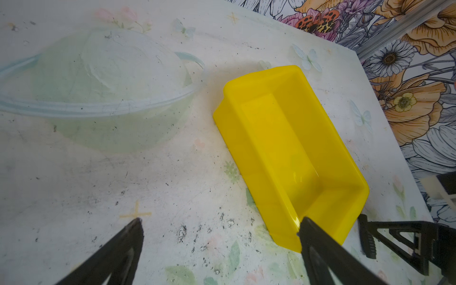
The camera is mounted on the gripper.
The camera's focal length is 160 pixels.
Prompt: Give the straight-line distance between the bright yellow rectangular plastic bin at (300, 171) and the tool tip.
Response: 269mm.

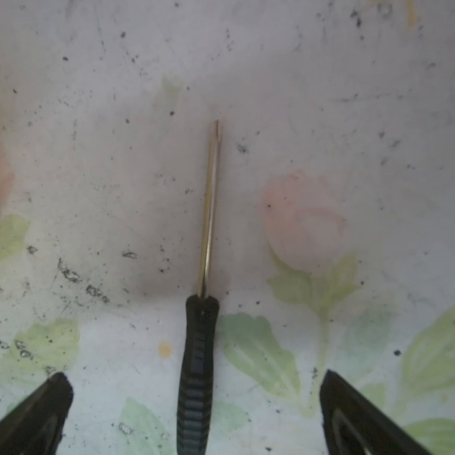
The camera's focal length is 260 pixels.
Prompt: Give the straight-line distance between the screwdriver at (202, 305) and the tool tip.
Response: 30mm.

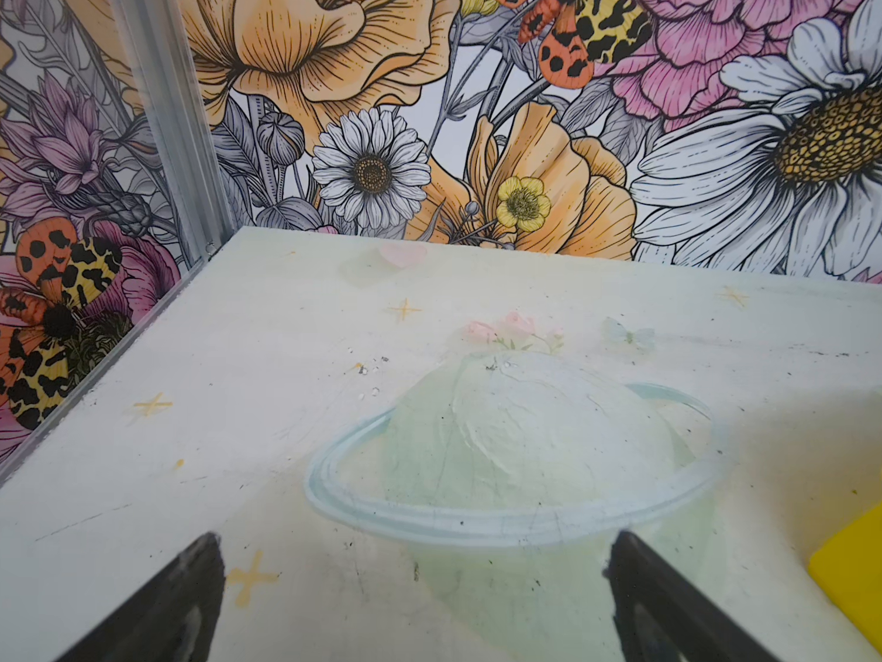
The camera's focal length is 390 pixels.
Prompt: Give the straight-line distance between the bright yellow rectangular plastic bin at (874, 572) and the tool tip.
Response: 222mm.

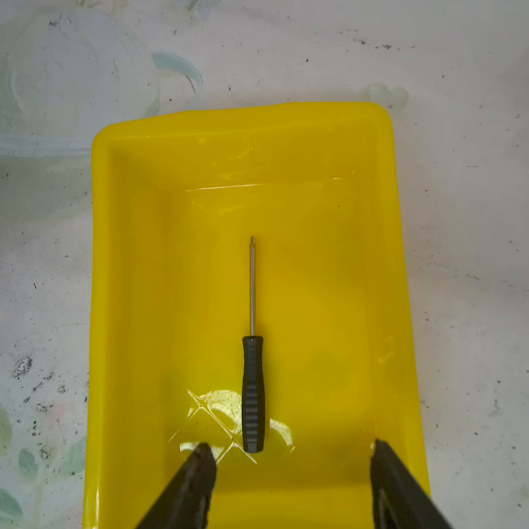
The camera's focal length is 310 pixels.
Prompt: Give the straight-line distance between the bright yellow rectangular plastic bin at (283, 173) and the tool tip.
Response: 188mm.

